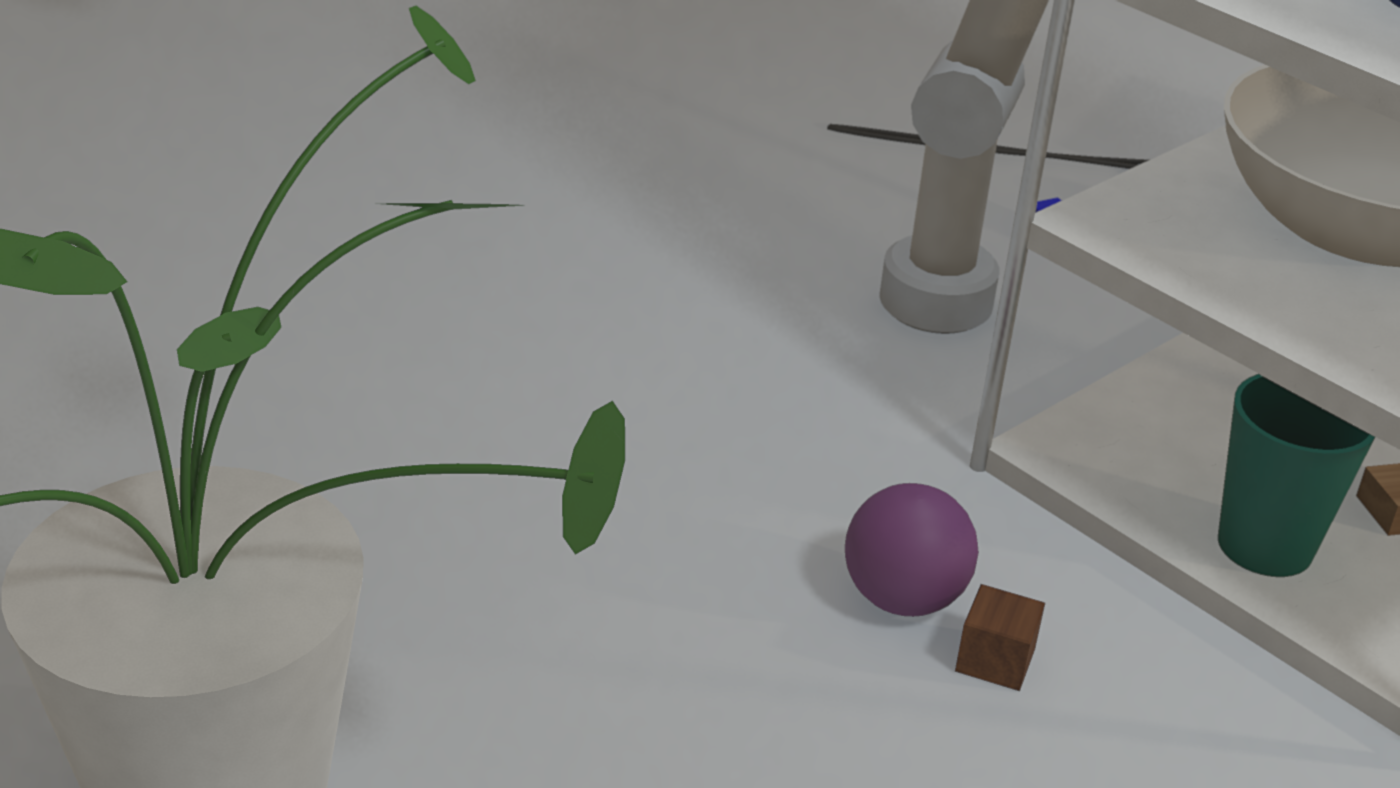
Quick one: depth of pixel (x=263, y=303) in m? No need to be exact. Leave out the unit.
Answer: 1.16
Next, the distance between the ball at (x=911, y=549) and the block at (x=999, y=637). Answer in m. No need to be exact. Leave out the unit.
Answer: 0.06
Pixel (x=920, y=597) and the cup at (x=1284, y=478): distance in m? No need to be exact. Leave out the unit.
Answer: 0.19
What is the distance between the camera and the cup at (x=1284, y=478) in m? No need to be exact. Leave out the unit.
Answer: 0.94
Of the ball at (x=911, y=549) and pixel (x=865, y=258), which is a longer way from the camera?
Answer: pixel (x=865, y=258)
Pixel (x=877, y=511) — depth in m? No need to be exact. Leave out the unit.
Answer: 0.94
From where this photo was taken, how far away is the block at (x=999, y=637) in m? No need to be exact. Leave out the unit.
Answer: 0.91
